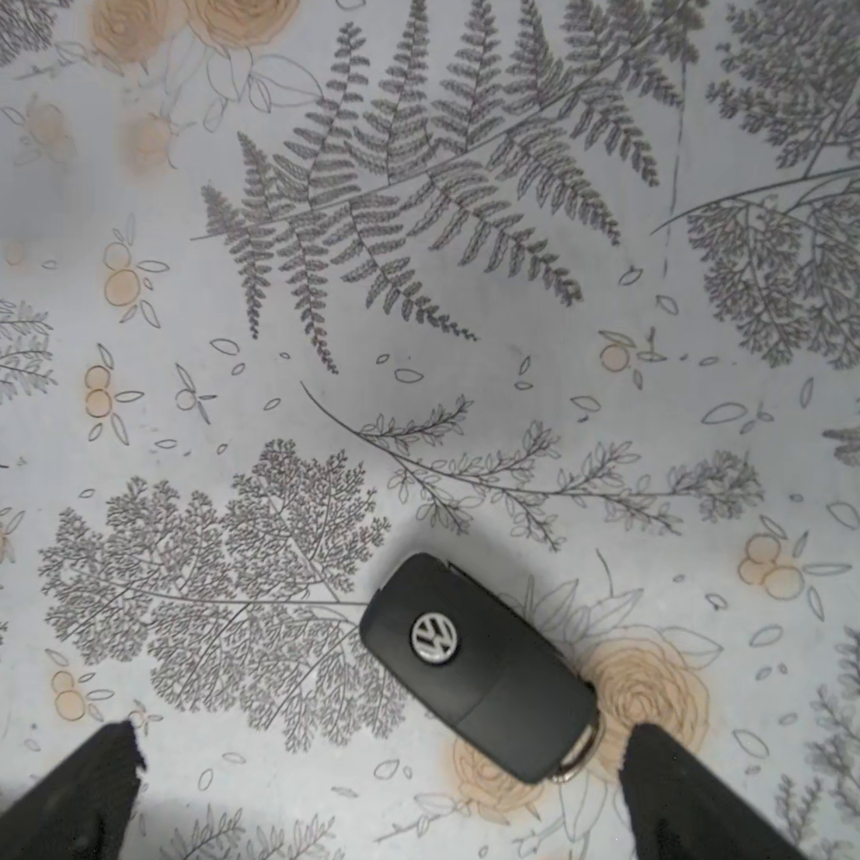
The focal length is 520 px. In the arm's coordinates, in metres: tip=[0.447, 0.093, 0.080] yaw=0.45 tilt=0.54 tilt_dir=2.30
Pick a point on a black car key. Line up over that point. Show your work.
Black car key: pixel (487, 673)
Spot straight below the gripper: (409, 666)
Offset right in the image ≈ 0.021 m
Offset up in the image ≈ 0.000 m
Image right, in the arm's axes = (cos(yaw), sin(yaw)) = (cos(0.45), sin(0.45)) = (0.900, 0.435)
Image up, in the arm's axes = (-sin(yaw), cos(yaw)) = (-0.435, 0.900)
Move = offset right × image right + offset up × image up = 0.021 × (0.900, 0.435) + 0.000 × (-0.435, 0.900) = (0.019, 0.009) m
New position = tip + move = (0.447, 0.093) + (0.019, 0.009) = (0.466, 0.102) m
Length of the move = √(0.019² + 0.009²) = 0.021 m
Lined up before the move (within 0.02 m)? 0.021 ≥ 0.02, so no
